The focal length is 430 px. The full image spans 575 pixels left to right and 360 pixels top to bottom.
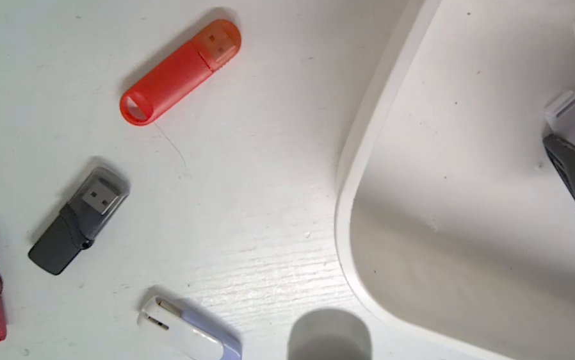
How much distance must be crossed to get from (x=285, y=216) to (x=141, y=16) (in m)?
0.112

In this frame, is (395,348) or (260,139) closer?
(260,139)

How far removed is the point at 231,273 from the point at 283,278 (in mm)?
28

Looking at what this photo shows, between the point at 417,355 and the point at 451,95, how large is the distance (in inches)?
5.92

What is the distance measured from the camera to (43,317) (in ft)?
0.791

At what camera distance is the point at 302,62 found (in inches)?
8.19

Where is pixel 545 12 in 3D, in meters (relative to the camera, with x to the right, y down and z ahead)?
(0.134, -0.081, 0.205)

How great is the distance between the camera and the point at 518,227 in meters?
0.240

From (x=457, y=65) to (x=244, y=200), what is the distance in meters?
0.128

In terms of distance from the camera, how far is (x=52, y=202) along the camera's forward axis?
0.223 m

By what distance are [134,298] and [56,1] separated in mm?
139

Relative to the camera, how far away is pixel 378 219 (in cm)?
23.3

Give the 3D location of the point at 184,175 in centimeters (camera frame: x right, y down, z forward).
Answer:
(-5.0, -0.3, 22.2)

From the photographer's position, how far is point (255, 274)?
0.240m

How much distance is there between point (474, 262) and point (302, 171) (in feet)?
0.381

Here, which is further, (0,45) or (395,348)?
(395,348)

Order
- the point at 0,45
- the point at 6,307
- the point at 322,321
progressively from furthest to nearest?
the point at 6,307 > the point at 0,45 > the point at 322,321

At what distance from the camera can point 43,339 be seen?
24.5 centimetres

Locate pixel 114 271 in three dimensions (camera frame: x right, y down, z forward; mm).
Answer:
(-86, 43, 236)

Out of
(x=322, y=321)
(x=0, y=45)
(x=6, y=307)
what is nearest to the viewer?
(x=322, y=321)

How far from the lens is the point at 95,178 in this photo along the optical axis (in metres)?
0.216

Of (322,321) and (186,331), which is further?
(186,331)

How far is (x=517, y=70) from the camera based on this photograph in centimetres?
21.3
